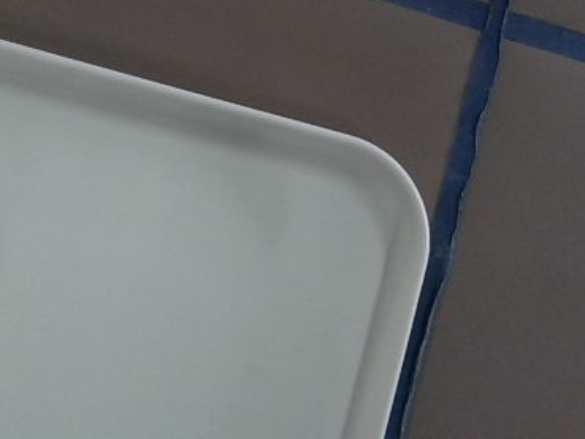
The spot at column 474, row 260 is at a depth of 25.5 centimeters.
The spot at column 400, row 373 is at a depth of 25.2 centimeters.
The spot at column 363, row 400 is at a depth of 24.8 centimeters.
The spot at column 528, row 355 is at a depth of 25.9 centimeters.
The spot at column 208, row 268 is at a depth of 24.3 centimeters.
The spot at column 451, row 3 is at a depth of 25.0 centimeters.
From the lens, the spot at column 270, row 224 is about 24.4 centimeters away.
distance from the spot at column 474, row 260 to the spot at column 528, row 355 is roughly 3.9 centimeters
